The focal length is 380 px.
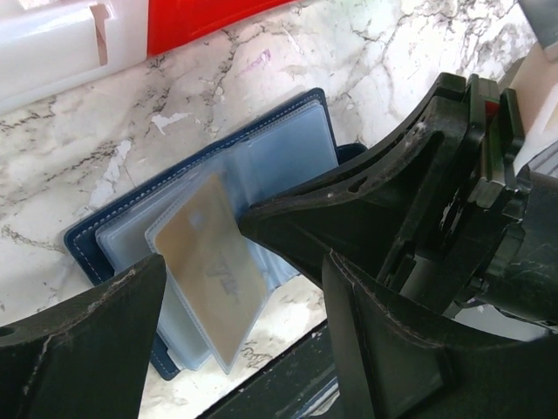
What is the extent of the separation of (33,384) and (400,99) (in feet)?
0.944

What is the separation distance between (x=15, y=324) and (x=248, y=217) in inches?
5.11

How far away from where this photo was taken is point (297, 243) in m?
0.192

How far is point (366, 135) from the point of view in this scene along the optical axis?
27.3cm

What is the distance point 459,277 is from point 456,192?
1.18 inches

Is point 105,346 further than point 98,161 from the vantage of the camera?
No

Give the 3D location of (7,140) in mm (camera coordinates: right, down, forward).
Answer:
(-102, -26, 136)

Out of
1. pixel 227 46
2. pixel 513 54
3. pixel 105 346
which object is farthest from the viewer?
pixel 513 54

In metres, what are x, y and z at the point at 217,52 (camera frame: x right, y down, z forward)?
(-0.030, -0.076, 0.184)

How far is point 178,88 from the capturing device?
17.5cm

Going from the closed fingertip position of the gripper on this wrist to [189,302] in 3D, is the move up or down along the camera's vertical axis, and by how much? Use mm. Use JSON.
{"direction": "down", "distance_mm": 22}

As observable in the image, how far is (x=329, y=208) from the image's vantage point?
0.553ft

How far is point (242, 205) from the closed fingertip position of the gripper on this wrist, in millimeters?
61

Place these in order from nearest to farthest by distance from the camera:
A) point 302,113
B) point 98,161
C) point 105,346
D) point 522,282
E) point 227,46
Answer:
1. point 105,346
2. point 522,282
3. point 98,161
4. point 227,46
5. point 302,113

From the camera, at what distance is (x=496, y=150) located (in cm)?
12.2

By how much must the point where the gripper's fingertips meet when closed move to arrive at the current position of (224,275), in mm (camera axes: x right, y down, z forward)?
(-15, 14, 46)

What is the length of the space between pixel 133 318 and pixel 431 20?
0.985ft

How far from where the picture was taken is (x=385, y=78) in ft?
0.893

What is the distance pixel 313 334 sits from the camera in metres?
0.288

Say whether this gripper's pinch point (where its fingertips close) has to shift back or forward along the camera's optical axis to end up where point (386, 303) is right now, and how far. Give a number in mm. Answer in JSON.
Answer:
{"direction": "back", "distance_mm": 55}

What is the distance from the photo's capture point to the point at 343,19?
0.233 meters

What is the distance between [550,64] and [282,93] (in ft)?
0.426

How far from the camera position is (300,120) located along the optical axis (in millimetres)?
213

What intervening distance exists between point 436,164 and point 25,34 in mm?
128

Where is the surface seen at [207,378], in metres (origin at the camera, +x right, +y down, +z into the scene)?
(-0.044, 0.104, 0.229)

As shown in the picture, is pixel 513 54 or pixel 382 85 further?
pixel 513 54

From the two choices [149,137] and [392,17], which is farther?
[392,17]
